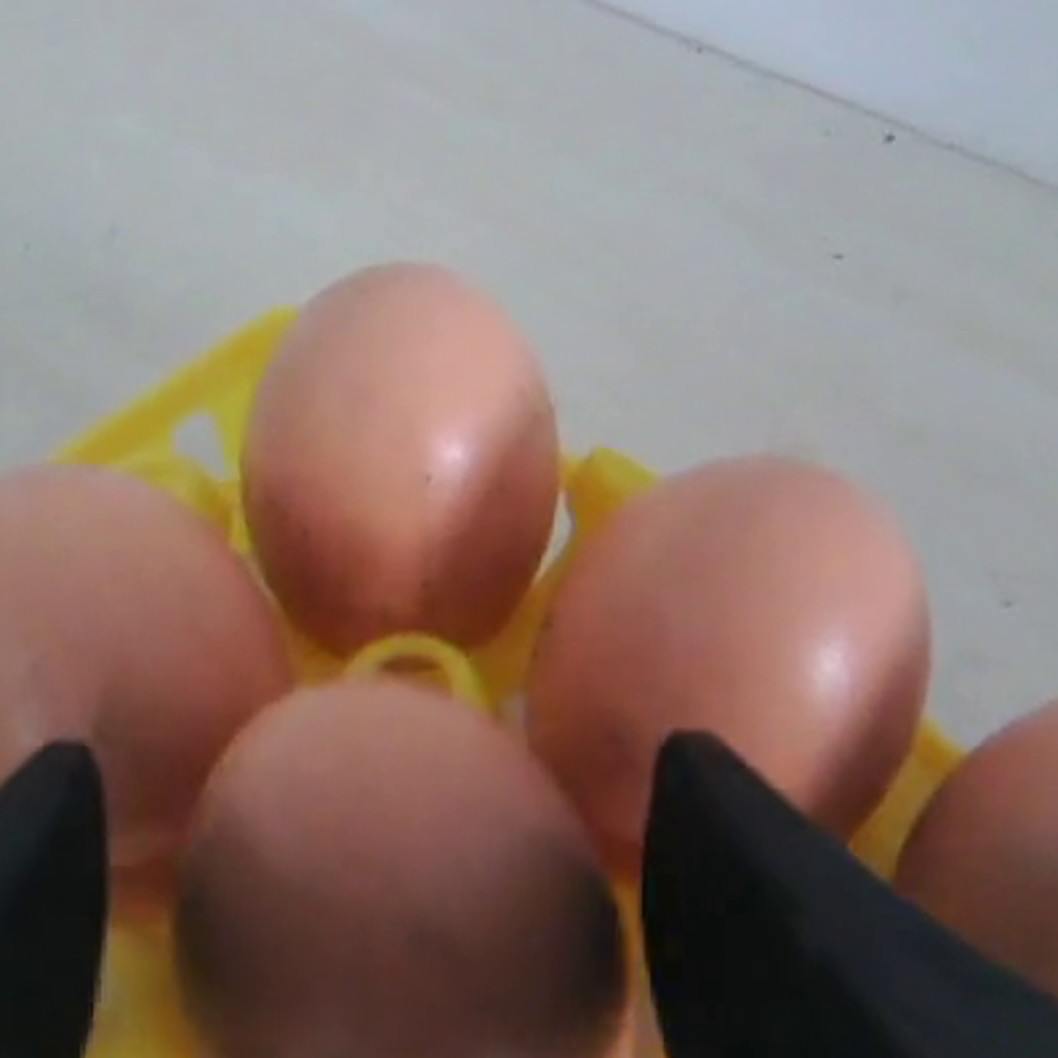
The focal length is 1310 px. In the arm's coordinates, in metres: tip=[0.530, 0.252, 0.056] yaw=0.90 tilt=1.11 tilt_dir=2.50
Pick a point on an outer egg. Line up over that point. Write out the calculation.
Outer egg: at (78, 611)
Spot straight below the gripper: (373, 827)
Gap right in the picture ≈ -0.031 m
Gap up in the picture ≈ 0.024 m
Picture right, in the arm's axes = (cos(yaw), sin(yaw)) = (cos(0.90), sin(0.90)) = (0.622, 0.783)
Picture up, in the arm's axes = (-sin(yaw), cos(yaw)) = (-0.783, 0.622)
Move = gap right × picture right + gap up × picture up = -0.031 × (0.622, 0.783) + 0.024 × (-0.783, 0.622) = (-0.038, -0.009) m
Target = tip + move = (0.530, 0.252) + (-0.038, -0.009) = (0.492, 0.243) m
Length of the move = √((-0.038)² + (-0.009)²) = 0.039 m
Already lined up (within 0.02 m)? 0.039 ≥ 0.02, so no
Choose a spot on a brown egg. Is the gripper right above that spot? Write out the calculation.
Brown egg: at (398, 451)
Spot straight below the gripper: (373, 827)
Gap right in the picture ≈ 0.003 m
Gap up in the picture ≈ 0.049 m
Picture right, in the arm's axes = (cos(yaw), sin(yaw)) = (cos(0.90), sin(0.90)) = (0.622, 0.783)
Picture up, in the arm's axes = (-sin(yaw), cos(yaw)) = (-0.783, 0.622)
Move = gap right × picture right + gap up × picture up = 0.003 × (0.622, 0.783) + 0.049 × (-0.783, 0.622) = (-0.037, 0.033) m
Target = tip + move = (0.530, 0.252) + (-0.037, 0.033) = (0.493, 0.285) m
Length of the move = √((-0.037)² + 0.033²) = 0.050 m
Lined up (within 0.02 m)? 0.050 ≥ 0.02, so no
